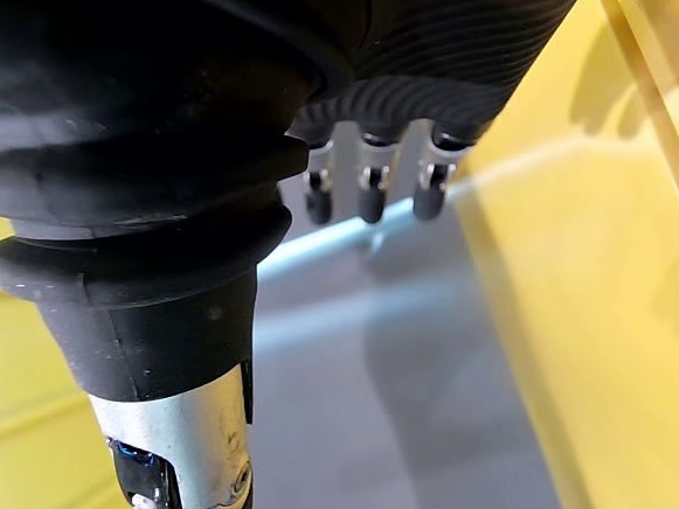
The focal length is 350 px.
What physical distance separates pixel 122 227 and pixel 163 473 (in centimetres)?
5.4

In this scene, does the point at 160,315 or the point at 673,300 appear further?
the point at 673,300

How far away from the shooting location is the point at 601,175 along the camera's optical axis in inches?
6.54

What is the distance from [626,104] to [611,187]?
0.116 feet

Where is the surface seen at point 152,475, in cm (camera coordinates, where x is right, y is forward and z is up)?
(-3.9, 7.1, -4.6)

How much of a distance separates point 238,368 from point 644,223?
6.66 inches

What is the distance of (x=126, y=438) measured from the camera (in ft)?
0.222

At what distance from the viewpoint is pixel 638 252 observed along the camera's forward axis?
15.4cm

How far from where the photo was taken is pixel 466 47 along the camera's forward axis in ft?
0.249

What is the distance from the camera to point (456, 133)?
12.0cm

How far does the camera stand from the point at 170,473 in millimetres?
72

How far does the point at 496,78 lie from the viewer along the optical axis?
8.7 cm

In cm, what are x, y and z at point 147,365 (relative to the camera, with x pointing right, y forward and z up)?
(-3.5, 6.2, -2.0)

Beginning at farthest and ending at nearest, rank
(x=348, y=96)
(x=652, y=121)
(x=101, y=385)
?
(x=652, y=121), (x=348, y=96), (x=101, y=385)

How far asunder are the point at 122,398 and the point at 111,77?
2.20 inches

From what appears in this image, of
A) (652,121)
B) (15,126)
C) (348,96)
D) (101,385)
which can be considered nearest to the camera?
(15,126)

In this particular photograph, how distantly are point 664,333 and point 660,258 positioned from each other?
0.103ft

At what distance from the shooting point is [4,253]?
5.4 centimetres

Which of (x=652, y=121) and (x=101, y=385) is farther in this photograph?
(x=652, y=121)

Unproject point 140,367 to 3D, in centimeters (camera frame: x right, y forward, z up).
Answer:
(-3.6, 6.2, -2.1)

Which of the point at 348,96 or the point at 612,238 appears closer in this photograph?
the point at 348,96

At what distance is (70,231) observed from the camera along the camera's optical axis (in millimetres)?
52

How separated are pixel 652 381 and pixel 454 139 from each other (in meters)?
0.139
